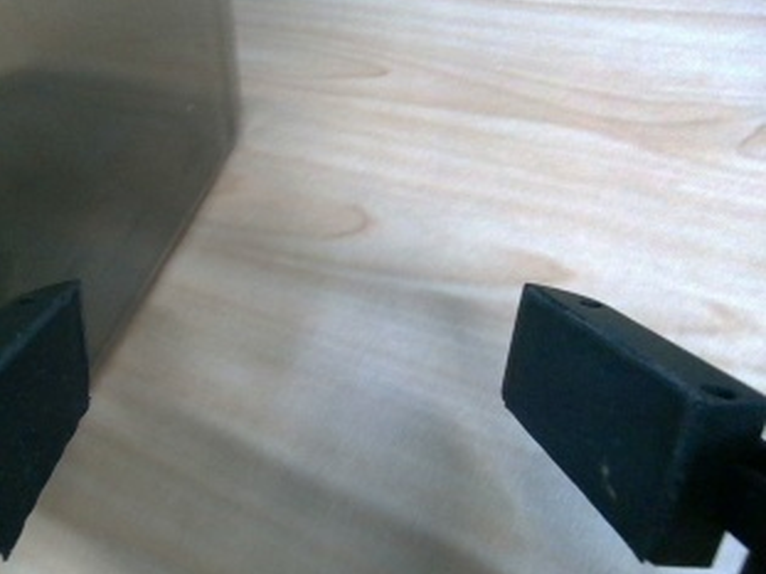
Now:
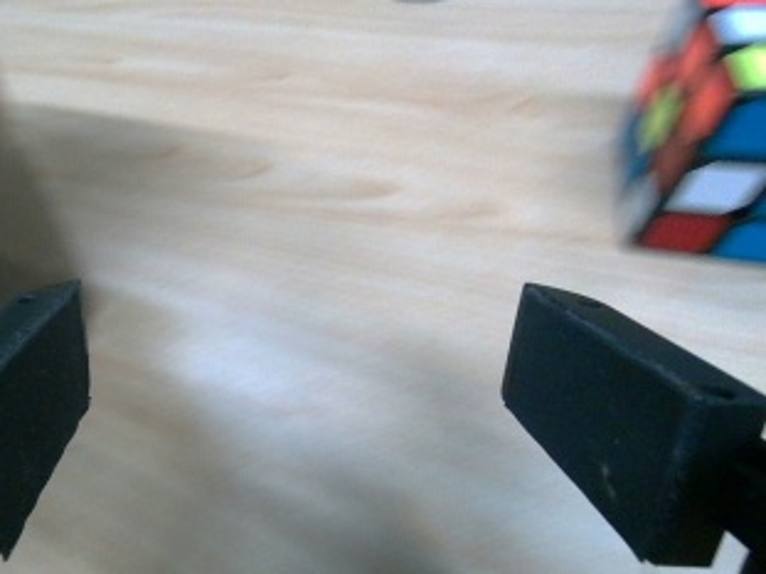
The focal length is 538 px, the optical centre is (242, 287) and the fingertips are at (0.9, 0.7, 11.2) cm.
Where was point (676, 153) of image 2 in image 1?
out of view
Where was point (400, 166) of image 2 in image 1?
[569, 235]
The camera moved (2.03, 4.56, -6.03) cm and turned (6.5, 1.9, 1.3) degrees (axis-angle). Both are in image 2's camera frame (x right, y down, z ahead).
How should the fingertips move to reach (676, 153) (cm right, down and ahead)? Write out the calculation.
Match in image 1: out of view, so can't triangulate
Depth by eye ≈ 14.3 cm
Right of the camera ≈ 11.7 cm
Down from the camera ≈ -3.6 cm
From the fingertips = (right, down, depth) - fingertips = (11.7, -3.6, 14.3) - (0.9, 0.7, 11.2) = (10.8, -4.3, 3.1) cm
Between the fingers? no
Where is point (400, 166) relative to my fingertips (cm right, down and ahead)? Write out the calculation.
Match in image 1: (569, 235)
Lens distortion: small
Corrected for the turn = (569, 235) rotated by (-6.5, -1.9, -1.3) degrees = (543, 290)
Disparity in x = 543 - 400 = 143 px
Pixels from centre = 543 - 242 = 301 px
Depth = (focal length * move right - pixels from centre * move ahead) / disparity = (538 * 2.03 - 301 * (-6.03)) / 143 = (1092.14 - (-1815.03)) / 143 = 2907.17 / 143 = 20.3 cm
Right of the camera = (x - centre x) * depth / focal length = (400 - 242) * 20.3 / 538 = 6.0 cm
Down from the camera = (y - centre y) * depth / focal length = (166 - 287) * 20.3 / 538 = -4.6 cm
From the fingertips = (right, down, depth) - fingertips = (6.0, -4.6, 20.3) - (0.9, 0.7, 11.2) = (5.1, -5.3, 9.1) cm
Between the fingers? no
